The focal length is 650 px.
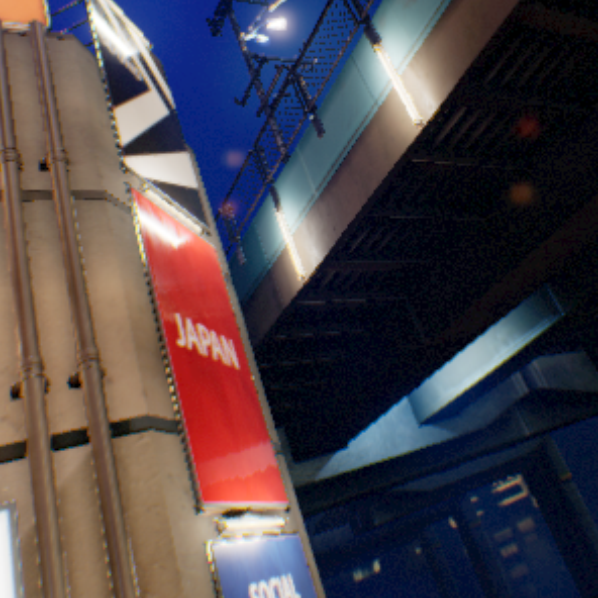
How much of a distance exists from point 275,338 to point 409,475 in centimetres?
1206

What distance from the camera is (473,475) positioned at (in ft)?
150

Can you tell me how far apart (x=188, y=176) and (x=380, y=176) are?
3.51 meters

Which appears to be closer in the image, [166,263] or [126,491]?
[126,491]

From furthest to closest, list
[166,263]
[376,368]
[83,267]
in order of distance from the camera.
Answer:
[376,368]
[166,263]
[83,267]

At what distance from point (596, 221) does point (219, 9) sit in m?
12.5

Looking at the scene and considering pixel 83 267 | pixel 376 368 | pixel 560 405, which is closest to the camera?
pixel 83 267

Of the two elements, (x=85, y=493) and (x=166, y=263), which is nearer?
(x=85, y=493)

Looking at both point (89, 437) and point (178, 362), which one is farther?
point (178, 362)

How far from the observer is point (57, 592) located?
6067 mm

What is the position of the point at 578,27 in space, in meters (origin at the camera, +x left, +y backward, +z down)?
(-4.36, -9.09, -4.20)

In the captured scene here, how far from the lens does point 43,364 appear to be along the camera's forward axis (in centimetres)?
688

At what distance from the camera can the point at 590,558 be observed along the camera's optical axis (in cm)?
4594

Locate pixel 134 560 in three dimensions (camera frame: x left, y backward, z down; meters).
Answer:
(1.47, -6.74, 2.31)

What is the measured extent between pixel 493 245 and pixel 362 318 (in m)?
5.11

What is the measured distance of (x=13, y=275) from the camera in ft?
23.7

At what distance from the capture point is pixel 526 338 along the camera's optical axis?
2051 centimetres

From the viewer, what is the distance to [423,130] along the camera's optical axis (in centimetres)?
1051

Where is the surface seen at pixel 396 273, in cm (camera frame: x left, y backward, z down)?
(-248, -1600, -72)

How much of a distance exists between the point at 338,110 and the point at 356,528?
5423cm

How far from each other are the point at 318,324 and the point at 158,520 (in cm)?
1082

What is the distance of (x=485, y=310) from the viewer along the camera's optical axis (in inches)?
620

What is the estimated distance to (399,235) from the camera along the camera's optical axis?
14.5m
